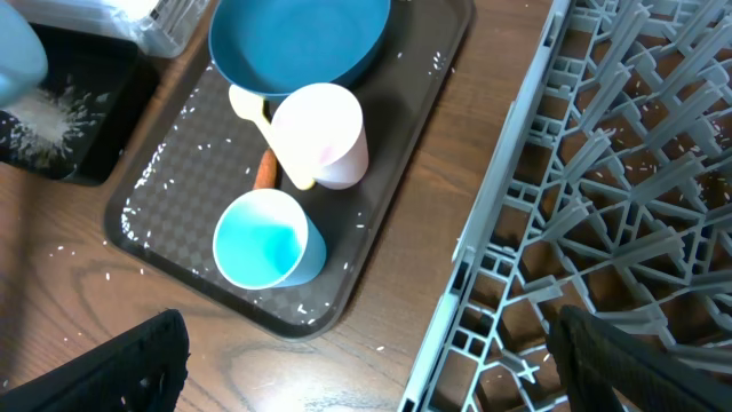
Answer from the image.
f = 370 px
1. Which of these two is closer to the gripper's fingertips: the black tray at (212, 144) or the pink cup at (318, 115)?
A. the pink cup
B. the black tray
A
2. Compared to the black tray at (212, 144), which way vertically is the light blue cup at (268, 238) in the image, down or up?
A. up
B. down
B
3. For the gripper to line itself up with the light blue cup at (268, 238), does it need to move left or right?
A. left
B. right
A
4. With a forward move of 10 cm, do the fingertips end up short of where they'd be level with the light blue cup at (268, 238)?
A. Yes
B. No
A
